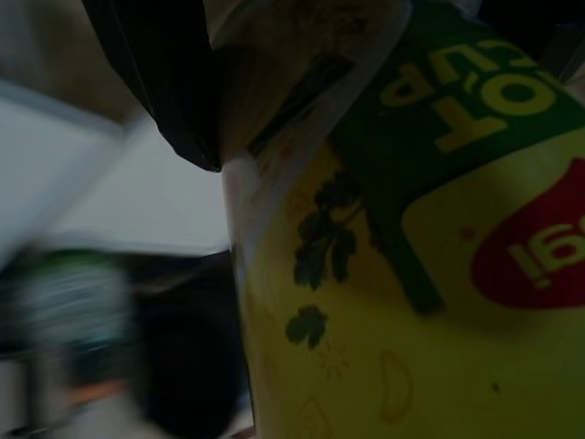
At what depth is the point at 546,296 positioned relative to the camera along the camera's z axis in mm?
44

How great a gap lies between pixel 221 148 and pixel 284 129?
21 millimetres

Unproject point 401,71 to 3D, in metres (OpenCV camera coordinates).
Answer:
(0.016, -0.021, 0.062)

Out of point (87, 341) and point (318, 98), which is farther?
point (87, 341)

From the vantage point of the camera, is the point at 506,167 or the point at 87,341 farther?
the point at 87,341

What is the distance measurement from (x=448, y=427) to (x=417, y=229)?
2.3 centimetres

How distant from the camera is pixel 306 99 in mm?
67

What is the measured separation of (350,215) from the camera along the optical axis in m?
0.060

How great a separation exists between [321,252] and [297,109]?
2.3cm

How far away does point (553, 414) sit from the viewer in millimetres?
40

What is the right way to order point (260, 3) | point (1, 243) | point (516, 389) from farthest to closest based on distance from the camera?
point (1, 243)
point (260, 3)
point (516, 389)

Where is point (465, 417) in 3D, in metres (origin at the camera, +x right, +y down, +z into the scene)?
(0.018, 0.020, 0.044)

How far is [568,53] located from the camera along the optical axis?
0.071 m

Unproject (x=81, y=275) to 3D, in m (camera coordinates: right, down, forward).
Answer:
(-0.145, 0.038, 0.297)

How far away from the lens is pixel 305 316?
0.061m

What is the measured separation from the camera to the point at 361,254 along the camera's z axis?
0.058 meters

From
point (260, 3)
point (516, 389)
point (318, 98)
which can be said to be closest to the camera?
point (516, 389)

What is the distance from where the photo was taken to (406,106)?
0.060 metres

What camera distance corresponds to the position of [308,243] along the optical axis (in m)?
0.063

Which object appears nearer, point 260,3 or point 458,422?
point 458,422

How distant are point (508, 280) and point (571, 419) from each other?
0.55 inches
